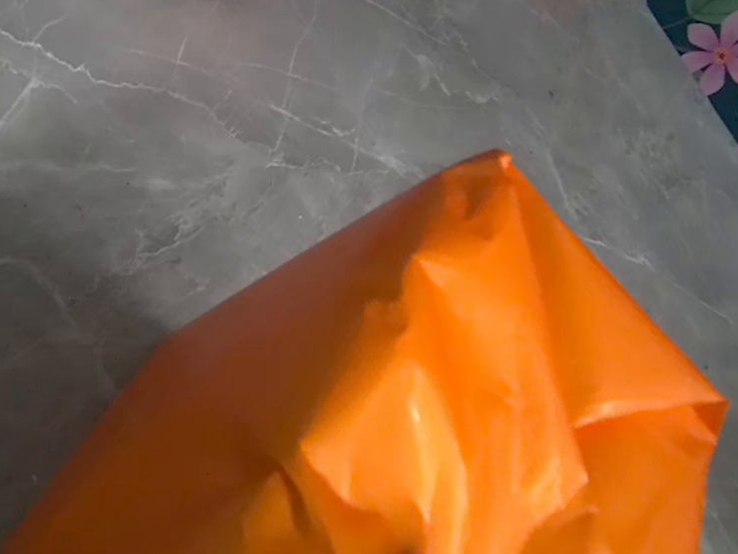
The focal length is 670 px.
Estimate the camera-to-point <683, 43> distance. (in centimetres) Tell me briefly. Close to 70.8 centimetres.
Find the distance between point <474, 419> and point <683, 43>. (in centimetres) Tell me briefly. My estimate is 68.7 centimetres.
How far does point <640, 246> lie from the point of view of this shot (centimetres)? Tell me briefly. 48.3 centimetres.
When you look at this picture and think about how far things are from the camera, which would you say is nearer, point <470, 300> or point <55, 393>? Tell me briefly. It looks like point <470, 300> is nearer.
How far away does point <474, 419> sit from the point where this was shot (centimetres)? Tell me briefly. It's roughly 11.3 centimetres from the lens.
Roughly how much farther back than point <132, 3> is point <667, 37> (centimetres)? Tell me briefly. Estimated 44.2 centimetres.
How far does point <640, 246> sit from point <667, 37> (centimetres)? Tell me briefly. About 29.4 centimetres.
